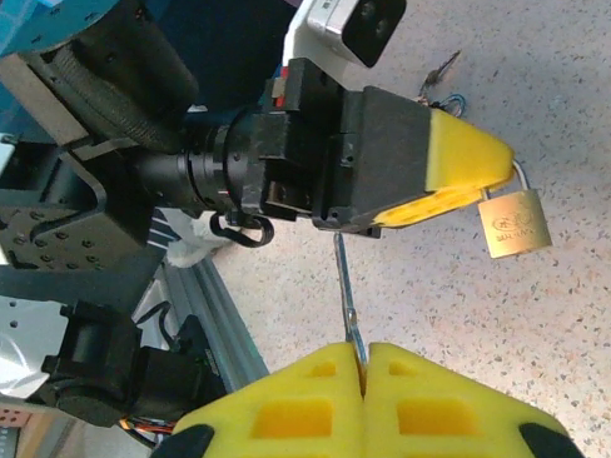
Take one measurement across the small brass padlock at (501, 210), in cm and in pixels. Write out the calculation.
Physical size ≈ 2.4 cm
Edge pixels: (481, 216), (540, 201)
Apparent size = √((540 − 481)² + (216 − 201)²) = 61 px
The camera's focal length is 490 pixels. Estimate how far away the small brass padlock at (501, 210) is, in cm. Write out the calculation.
Distance from the camera = focal length × physical size / apparent size = 490 × 2.4 / 61 = 19.3 cm
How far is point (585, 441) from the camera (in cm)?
21.1
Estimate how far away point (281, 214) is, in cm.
21.2
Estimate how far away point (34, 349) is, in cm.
37.7
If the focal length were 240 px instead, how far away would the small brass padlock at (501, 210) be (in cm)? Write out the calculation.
Distance from the camera = focal length × physical size / apparent size = 240 × 2.4 / 61 = 9.4 cm
